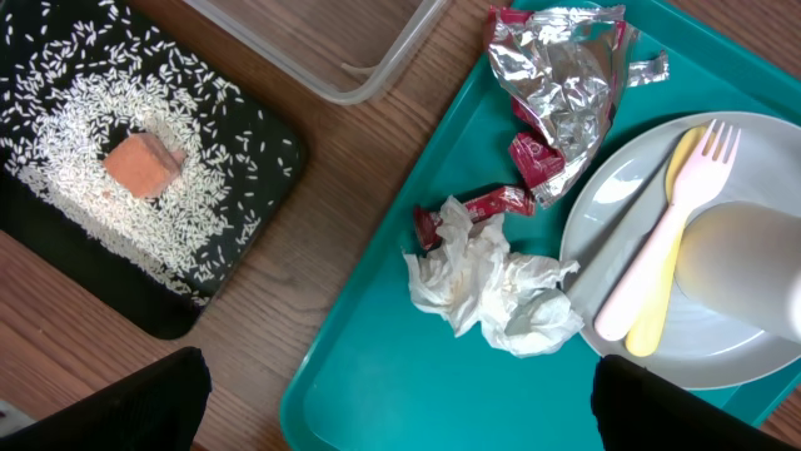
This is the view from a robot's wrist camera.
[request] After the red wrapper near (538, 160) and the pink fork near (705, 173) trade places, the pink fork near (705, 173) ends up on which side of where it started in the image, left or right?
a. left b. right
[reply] a
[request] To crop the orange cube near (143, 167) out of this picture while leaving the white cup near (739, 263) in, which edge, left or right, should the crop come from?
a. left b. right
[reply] a
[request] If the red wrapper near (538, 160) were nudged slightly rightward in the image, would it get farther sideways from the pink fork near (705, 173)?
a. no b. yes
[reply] a
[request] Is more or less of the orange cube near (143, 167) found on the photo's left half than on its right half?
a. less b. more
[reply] b
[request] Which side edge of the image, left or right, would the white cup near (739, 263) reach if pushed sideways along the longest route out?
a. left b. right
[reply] a
